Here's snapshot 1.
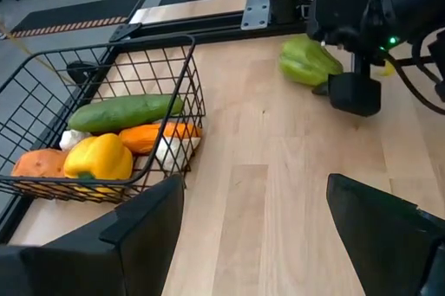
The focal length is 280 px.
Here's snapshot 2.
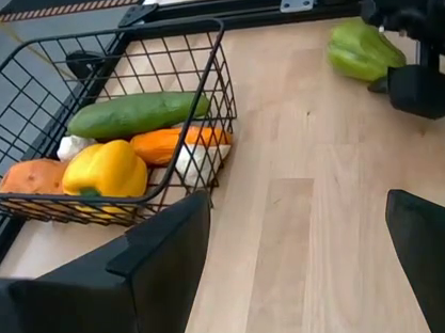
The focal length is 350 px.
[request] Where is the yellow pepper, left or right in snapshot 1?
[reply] left
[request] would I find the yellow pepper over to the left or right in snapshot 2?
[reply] left
